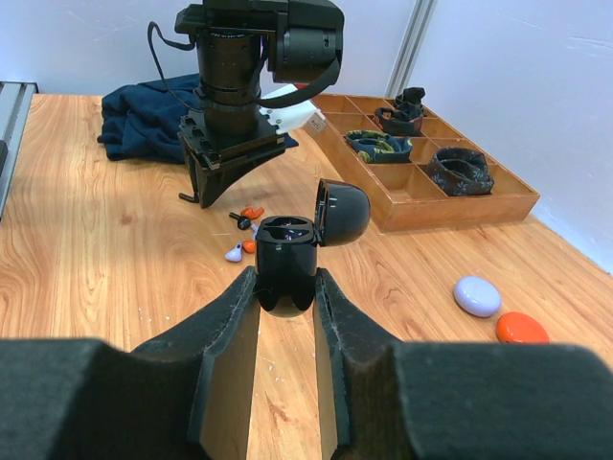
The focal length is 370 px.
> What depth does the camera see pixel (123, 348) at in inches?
About 11.6 inches.
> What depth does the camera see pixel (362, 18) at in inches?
About 29.9 inches.
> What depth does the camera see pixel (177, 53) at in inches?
About 26.1 inches.
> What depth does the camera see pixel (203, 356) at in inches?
About 2.6 inches.
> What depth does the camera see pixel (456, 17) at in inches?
About 28.4 inches.
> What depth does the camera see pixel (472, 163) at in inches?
About 21.5 inches.
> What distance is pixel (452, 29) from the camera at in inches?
About 28.9 inches.
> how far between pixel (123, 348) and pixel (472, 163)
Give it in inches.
About 19.9 inches.
